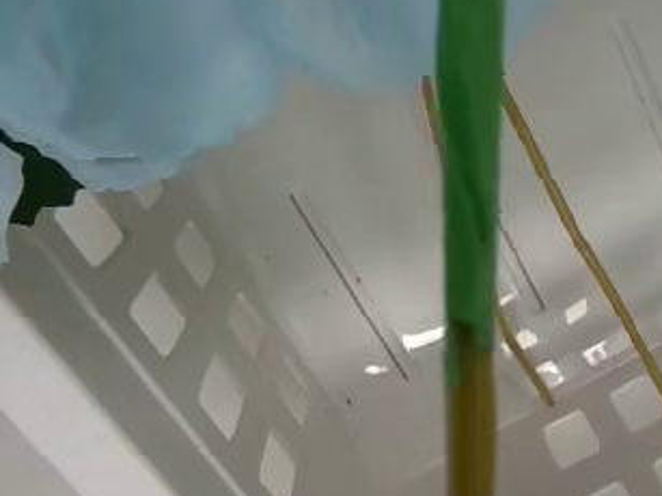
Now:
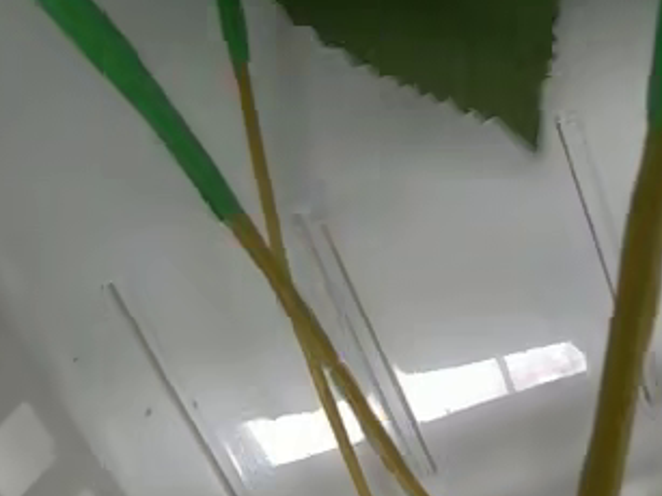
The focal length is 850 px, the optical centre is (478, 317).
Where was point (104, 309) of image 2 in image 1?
[289, 211]
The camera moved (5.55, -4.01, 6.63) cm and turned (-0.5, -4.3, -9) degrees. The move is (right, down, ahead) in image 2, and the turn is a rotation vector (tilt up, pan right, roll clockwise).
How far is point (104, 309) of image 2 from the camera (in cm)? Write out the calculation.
Same point in image 1: (289, 211)
Lens distortion: small
With the camera's turn undone = (289, 211) rotated by (0.5, 4.3, 9) degrees = (374, 182)
Shift in x = 374 − 104 = 270 px
Pixels from centre = 374 − 478 = -104 px
Depth = (focal length × move right − pixels from centre × move ahead) ÷ shift = (850 × 5.55 − (-104) × 6.63) ÷ 270 = (4717.5 − (-689.52)) ÷ 270 = 5407.02 ÷ 270 = 20.0 cm
